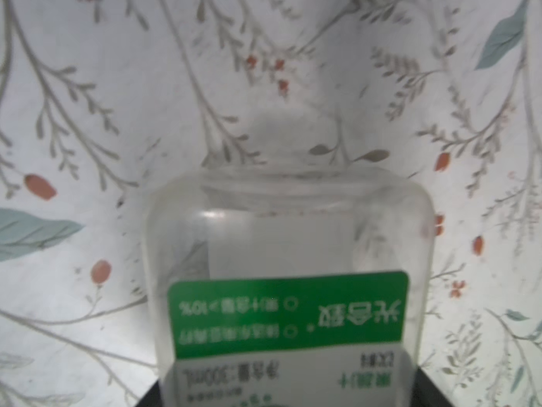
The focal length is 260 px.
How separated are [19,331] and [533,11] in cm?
24.9

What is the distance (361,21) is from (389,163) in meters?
0.055

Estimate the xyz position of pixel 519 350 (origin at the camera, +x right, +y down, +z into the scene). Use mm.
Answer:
(179, 99, 173)

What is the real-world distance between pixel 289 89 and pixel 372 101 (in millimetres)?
37

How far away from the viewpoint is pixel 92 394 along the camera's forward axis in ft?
0.338

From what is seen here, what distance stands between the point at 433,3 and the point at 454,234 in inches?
4.08

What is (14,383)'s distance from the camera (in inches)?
3.76

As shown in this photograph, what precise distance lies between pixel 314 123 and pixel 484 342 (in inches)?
7.00

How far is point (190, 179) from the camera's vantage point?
94 millimetres

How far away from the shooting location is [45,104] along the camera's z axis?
0.270ft

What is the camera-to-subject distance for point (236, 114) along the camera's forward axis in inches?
3.75

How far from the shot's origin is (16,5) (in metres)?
0.076

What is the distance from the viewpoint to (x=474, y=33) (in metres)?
0.113

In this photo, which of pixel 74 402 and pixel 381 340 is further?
pixel 74 402

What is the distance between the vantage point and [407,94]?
11.0cm

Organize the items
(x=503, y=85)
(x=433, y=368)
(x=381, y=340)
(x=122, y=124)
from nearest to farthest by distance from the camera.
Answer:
1. (x=381, y=340)
2. (x=122, y=124)
3. (x=503, y=85)
4. (x=433, y=368)

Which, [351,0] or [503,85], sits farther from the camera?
[503,85]

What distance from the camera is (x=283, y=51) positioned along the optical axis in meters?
0.095

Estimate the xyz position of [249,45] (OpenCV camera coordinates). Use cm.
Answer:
(-0.7, -5.1, 9.2)

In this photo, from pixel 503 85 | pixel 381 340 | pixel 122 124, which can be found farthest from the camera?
pixel 503 85

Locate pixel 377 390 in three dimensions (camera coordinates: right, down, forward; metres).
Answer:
(0.025, 0.041, 0.060)

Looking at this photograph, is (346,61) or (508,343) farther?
(508,343)

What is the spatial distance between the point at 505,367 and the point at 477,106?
0.174m
